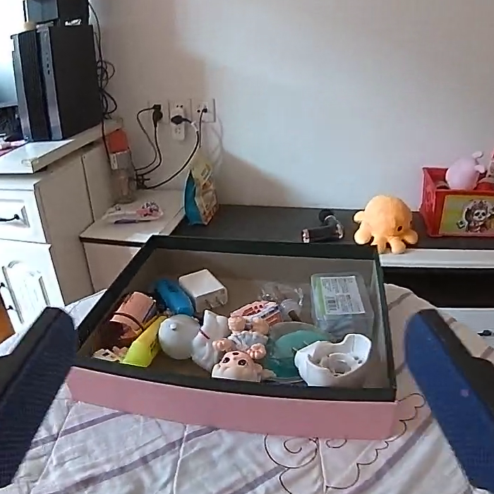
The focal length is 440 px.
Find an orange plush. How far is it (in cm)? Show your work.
Pixel: (384, 219)
Edge pixels: (386, 195), (386, 250)
Apparent span = 250 - 195 = 55 px
Real span ≈ 16.1 cm
Depth = focal length · real span / apparent span = 440 · 16.1 / 55 = 128.8 cm
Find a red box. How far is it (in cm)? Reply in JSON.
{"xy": [486, 210], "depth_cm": 119.9}
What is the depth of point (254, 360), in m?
0.35
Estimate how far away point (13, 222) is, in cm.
119.0
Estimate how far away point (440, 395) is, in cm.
8.8
